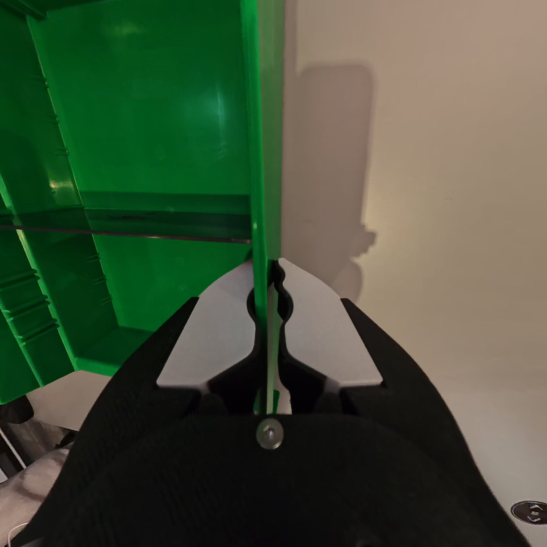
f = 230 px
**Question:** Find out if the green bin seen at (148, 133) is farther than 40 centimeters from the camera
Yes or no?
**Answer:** No

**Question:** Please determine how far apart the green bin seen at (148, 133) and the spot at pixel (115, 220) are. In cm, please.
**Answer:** The real-world distance between the green bin seen at (148, 133) and the spot at pixel (115, 220) is approximately 6.7 centimeters.

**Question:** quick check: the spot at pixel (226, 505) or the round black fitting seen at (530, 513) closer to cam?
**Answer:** Of the spot at pixel (226, 505) and the round black fitting seen at (530, 513), nearest the camera position is the spot at pixel (226, 505).

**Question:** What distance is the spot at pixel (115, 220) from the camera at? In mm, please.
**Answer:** Looking through the camera, the spot at pixel (115, 220) is about 163 millimeters away.

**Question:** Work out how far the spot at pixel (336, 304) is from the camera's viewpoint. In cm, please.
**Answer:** The spot at pixel (336, 304) is at a depth of 9.3 centimeters.

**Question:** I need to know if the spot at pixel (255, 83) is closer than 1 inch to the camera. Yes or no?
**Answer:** No

